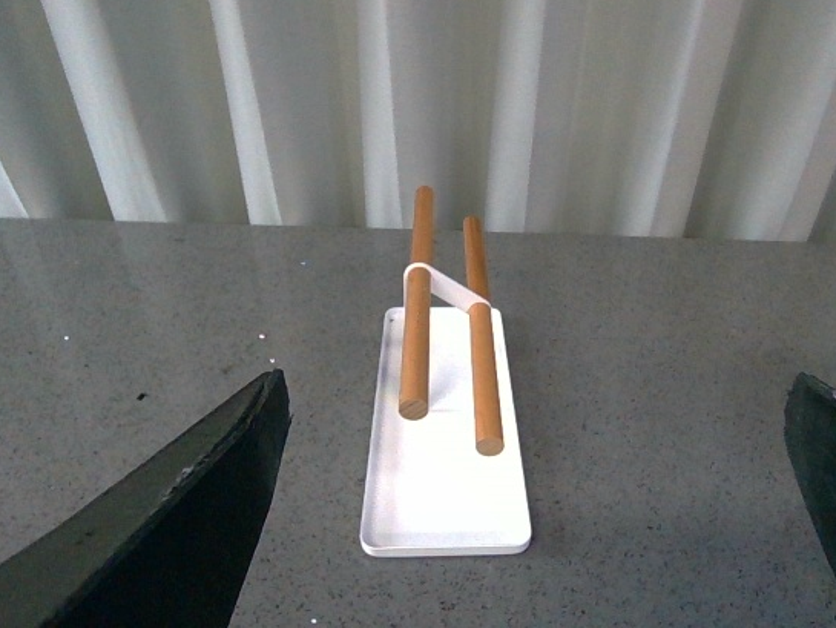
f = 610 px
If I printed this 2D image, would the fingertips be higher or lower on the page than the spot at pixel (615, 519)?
Higher

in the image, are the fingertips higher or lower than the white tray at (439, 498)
Higher

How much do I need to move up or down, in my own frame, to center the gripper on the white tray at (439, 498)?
26.3 centimetres down

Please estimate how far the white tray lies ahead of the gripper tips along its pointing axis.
Roughly 19.6 centimetres

